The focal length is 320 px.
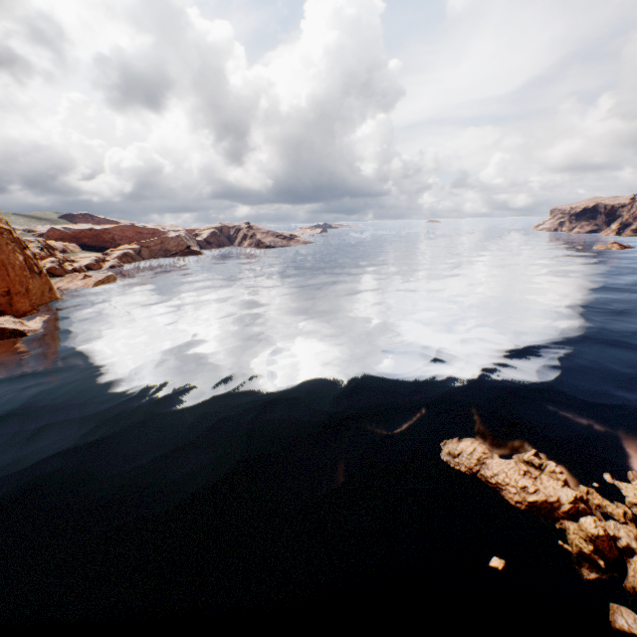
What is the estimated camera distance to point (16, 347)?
34.1 meters

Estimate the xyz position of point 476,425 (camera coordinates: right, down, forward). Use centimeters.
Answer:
(940, 638, 1898)

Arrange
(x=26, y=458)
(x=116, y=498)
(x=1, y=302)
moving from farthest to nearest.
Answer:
1. (x=1, y=302)
2. (x=26, y=458)
3. (x=116, y=498)

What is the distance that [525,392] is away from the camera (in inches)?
869

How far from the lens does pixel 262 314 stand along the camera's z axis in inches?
1668

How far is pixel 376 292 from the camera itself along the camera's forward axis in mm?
51562

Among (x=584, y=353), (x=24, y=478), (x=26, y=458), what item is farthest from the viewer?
(x=584, y=353)

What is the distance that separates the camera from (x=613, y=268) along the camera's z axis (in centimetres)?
6300

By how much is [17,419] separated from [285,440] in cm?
1857

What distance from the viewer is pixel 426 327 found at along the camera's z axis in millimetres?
34969

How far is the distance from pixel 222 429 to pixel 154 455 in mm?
3773

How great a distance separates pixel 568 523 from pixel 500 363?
49.8 feet

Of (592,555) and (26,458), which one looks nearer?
(592,555)

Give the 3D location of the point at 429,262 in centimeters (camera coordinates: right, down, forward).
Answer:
(2766, -1401, 7938)

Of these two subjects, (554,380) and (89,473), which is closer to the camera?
(89,473)

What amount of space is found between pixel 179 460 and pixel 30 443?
988 centimetres

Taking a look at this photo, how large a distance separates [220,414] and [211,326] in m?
19.1

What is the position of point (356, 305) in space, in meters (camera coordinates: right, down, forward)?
(5.40, -1.89, 44.91)

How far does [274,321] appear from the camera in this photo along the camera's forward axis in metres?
39.1

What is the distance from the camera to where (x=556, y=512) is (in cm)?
1305

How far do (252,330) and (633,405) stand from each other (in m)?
32.2

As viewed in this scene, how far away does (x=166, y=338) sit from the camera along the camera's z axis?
3494 centimetres

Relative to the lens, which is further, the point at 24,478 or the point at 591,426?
the point at 591,426
